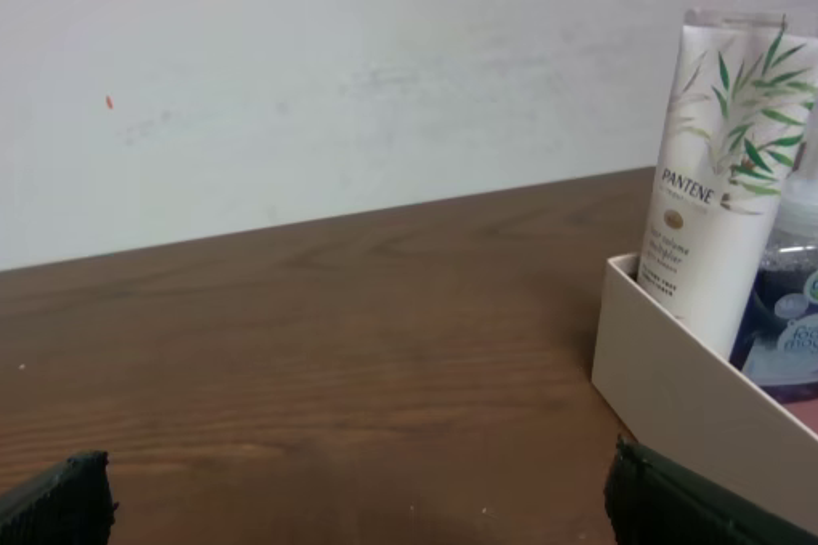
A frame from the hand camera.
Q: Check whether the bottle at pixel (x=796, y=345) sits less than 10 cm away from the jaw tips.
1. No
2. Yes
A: 1. No
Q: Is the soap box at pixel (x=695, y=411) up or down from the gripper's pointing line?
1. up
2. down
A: 2. down
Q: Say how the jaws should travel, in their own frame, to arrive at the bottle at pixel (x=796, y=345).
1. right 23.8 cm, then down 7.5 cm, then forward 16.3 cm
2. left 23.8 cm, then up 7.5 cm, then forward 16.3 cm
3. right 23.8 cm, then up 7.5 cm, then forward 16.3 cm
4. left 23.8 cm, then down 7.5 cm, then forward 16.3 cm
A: 1. right 23.8 cm, then down 7.5 cm, then forward 16.3 cm
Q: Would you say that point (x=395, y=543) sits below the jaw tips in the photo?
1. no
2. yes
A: 2. yes
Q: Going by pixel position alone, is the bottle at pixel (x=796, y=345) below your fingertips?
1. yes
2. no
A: 2. no
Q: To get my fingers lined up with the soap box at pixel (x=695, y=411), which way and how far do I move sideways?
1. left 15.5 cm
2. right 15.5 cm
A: 2. right 15.5 cm
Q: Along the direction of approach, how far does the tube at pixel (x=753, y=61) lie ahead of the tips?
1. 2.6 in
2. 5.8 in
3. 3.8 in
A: 2. 5.8 in
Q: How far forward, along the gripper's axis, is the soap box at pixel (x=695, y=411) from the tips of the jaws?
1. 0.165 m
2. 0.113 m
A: 2. 0.113 m
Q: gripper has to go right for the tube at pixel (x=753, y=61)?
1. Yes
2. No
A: 1. Yes
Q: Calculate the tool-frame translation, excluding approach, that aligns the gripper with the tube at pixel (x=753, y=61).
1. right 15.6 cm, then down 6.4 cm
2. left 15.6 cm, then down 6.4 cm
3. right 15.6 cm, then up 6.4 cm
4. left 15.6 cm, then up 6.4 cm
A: 3. right 15.6 cm, then up 6.4 cm
